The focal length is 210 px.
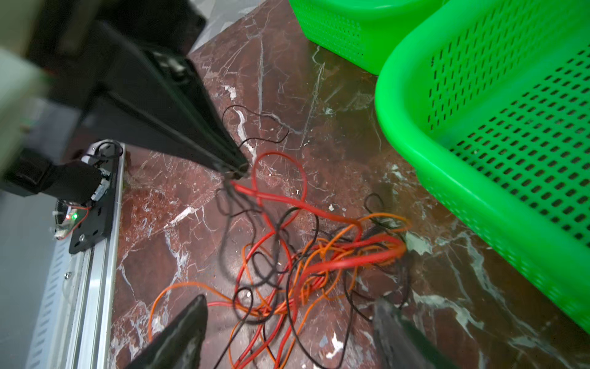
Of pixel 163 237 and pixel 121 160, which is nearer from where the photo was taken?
pixel 163 237

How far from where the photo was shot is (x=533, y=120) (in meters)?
0.176

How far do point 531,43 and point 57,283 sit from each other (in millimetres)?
613

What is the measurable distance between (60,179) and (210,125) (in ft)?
1.062

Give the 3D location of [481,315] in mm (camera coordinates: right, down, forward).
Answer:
(134, 83, 143)

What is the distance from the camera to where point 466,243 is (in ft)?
0.531

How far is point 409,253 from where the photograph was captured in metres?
0.172

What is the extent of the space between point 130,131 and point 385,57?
0.801 feet

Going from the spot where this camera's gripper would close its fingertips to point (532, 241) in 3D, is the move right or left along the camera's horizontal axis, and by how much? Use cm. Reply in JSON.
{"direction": "right", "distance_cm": 9.3}

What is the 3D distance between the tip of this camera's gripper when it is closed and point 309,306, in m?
0.101

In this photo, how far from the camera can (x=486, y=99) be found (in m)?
0.193

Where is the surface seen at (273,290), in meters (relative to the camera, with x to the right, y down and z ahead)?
(-0.014, 0.093, 0.198)

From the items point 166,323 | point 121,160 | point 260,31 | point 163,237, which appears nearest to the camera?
point 166,323

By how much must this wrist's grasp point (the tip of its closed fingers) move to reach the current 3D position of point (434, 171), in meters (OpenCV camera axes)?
(0.073, -0.057, 0.007)

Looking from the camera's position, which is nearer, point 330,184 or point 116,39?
point 116,39

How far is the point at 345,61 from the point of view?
0.967ft

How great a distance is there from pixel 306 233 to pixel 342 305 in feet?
0.217

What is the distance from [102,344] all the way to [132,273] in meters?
0.072

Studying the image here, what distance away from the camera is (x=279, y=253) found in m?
0.211

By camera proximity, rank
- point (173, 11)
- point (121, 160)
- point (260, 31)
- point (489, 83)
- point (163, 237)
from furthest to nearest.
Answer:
point (260, 31), point (121, 160), point (163, 237), point (489, 83), point (173, 11)

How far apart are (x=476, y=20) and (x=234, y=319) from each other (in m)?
0.291

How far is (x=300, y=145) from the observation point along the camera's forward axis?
0.848 feet

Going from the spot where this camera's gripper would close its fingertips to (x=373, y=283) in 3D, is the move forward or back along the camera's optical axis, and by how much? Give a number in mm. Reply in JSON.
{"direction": "forward", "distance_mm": 78}

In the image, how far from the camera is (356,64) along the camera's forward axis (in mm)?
269

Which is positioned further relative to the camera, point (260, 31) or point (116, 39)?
point (260, 31)

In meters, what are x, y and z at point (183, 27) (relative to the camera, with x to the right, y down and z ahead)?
(-0.062, -0.088, 0.123)

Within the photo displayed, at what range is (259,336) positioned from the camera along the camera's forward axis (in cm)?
18.5
